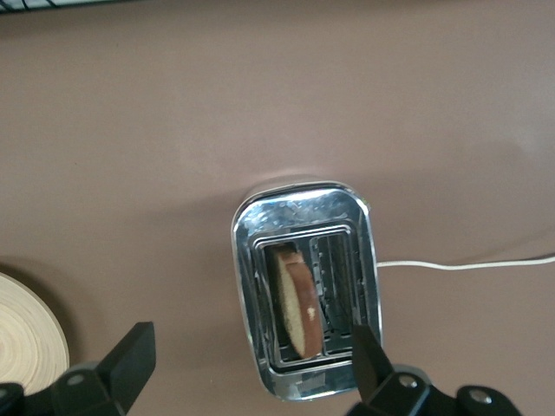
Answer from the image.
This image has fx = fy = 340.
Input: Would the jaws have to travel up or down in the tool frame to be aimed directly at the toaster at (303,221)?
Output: up
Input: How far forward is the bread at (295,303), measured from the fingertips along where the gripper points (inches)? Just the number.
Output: 6.3
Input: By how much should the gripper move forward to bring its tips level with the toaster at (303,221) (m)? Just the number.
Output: 0.200
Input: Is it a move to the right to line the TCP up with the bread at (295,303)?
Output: yes
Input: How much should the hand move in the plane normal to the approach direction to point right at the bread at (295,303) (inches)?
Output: right 1.1, then down 2.0
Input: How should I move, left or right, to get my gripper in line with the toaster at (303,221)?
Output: right
